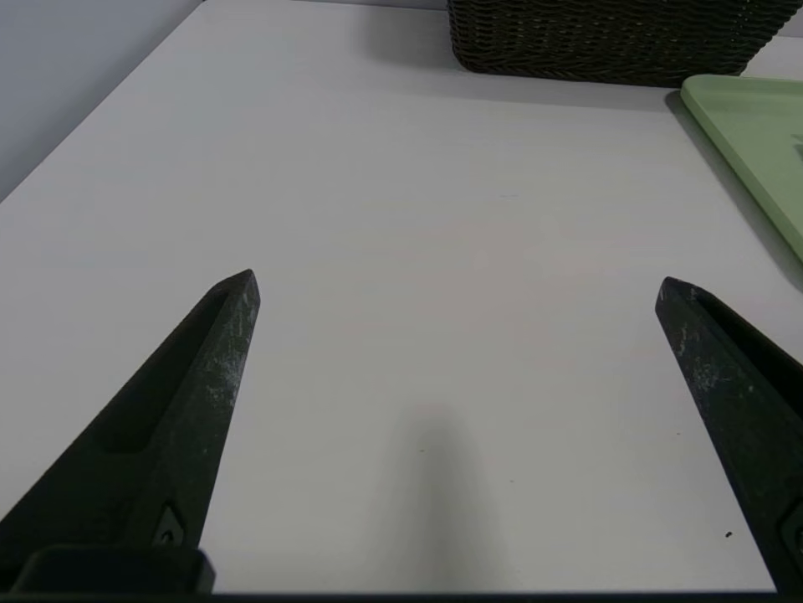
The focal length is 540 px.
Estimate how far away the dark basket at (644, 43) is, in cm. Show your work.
Physical size: about 23.5 cm
Edge pixels: (452, 43), (765, 43)
Apparent size = 765 - 452 = 313 px
Distance = focal length * physical size / apparent size = 540 * 23.5 / 313 = 40.5 cm
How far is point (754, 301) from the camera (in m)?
0.260
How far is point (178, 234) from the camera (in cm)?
27.2
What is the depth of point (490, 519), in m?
0.177
